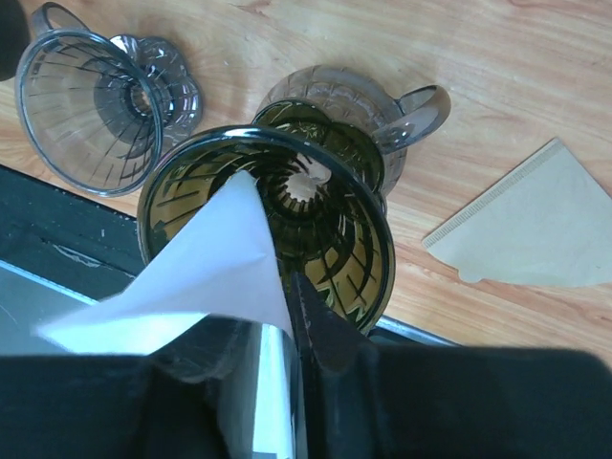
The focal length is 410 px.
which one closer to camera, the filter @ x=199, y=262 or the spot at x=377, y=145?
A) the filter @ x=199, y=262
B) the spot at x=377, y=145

A) the filter @ x=199, y=262

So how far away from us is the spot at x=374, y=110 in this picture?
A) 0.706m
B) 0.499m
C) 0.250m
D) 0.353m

C) 0.250m

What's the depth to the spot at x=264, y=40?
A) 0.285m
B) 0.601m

A) 0.285m

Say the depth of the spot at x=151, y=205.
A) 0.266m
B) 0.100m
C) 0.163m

C) 0.163m

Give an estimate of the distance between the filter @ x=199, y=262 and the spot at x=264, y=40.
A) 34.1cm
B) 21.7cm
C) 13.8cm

B) 21.7cm

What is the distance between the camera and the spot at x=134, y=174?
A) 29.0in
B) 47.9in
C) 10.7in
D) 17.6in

C) 10.7in

